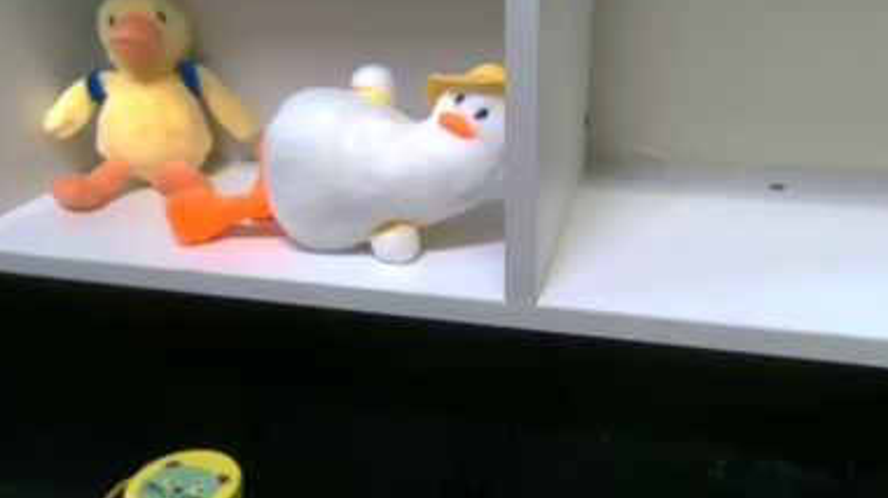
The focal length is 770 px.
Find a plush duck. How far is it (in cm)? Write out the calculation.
Location: (368, 176)
Edges: (335, 90), (338, 249)
Span in pixels = √((338 - 335)² + (249 - 90)²) = 159 px
Physical span ≈ 7.3 cm
Distance = focal length × physical span / span in pixels = 770 × 7.3 / 159 = 35.4 cm
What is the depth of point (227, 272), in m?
0.357
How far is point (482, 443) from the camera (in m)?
0.378
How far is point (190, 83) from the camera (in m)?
0.459
